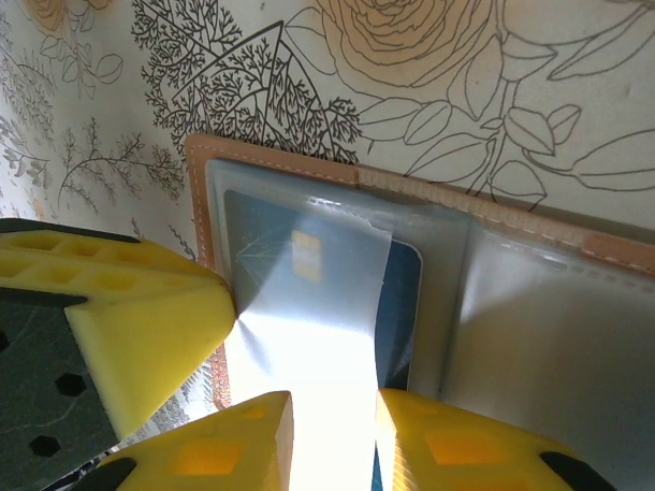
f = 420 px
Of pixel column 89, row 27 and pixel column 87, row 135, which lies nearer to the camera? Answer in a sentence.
The closer one is pixel column 89, row 27.

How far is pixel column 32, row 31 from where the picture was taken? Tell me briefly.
166 millimeters or so.

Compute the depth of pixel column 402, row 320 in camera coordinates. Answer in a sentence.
It's about 93 millimeters away.

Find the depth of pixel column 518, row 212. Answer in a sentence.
I'd say 71 millimeters.

